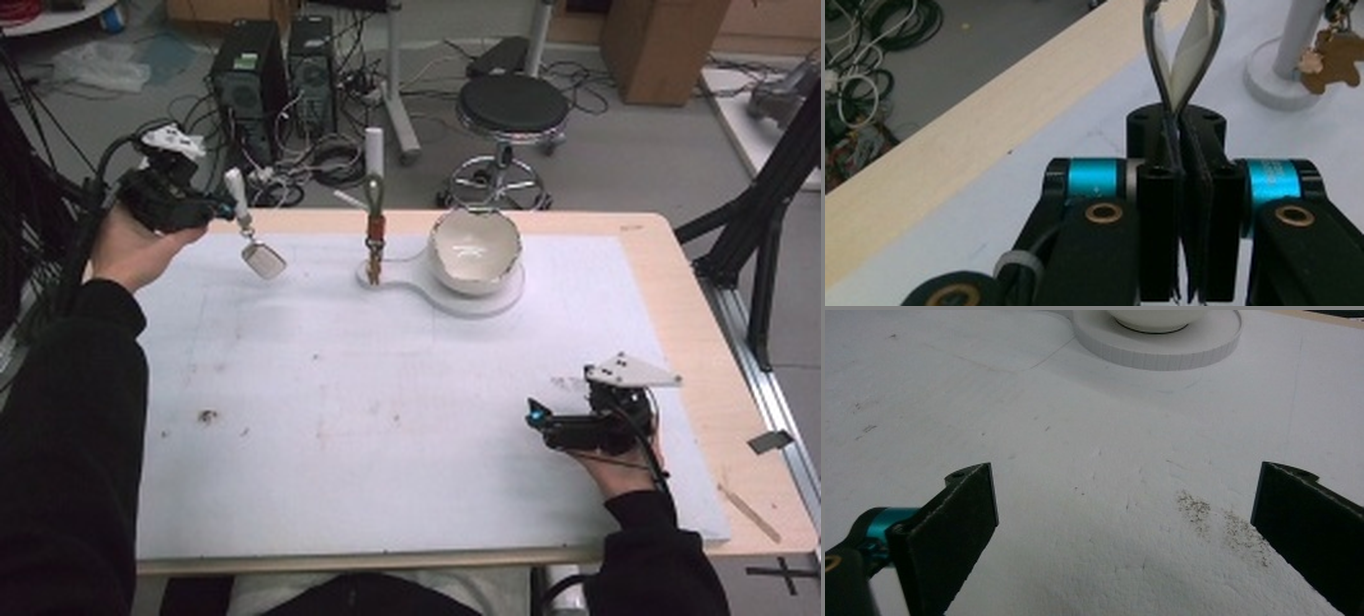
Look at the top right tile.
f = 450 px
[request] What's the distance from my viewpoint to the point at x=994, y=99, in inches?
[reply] 15.1 in.
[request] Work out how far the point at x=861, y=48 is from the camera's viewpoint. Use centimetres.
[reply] 131.2 cm.
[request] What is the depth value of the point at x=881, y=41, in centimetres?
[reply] 131.5 cm.
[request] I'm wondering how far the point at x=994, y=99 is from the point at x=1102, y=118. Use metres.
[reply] 0.106 m.
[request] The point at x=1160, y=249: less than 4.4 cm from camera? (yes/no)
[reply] No.
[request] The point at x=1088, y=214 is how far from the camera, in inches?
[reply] 2.8 in.
